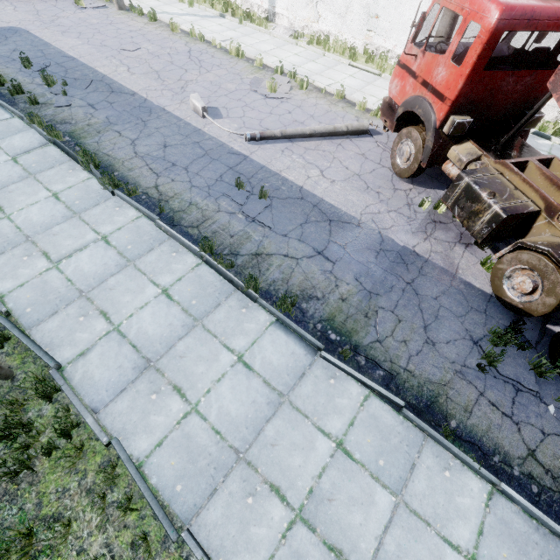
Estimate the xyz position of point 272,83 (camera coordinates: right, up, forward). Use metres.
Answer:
(-0.27, 7.21, 10.28)

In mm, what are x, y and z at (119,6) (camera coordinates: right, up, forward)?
(-8225, 14008, 14344)

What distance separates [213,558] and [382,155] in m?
9.81

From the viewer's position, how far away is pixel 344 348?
496 centimetres

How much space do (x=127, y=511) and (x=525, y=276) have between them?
720 cm

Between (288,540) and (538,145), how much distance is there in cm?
1357

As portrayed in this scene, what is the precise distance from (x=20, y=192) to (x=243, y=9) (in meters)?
16.0

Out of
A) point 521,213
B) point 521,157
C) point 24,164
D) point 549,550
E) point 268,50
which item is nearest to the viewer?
point 549,550

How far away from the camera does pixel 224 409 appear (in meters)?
4.29

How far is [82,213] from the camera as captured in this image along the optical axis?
20.7 feet

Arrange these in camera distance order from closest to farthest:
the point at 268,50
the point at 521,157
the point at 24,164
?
the point at 521,157 < the point at 24,164 < the point at 268,50

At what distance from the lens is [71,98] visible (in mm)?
9117

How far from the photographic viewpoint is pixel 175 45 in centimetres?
1242

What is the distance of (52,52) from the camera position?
433 inches

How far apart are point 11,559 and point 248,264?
16.1ft

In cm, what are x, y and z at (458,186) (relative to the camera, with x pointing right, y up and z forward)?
(378, 198, 595)

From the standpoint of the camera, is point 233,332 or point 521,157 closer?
point 233,332

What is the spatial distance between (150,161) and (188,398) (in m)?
6.37

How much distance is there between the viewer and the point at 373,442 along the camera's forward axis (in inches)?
165

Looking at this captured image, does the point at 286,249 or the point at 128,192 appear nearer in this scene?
the point at 286,249

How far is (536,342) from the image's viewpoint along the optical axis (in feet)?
17.6

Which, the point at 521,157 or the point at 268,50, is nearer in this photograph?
the point at 521,157

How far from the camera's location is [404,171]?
769 cm
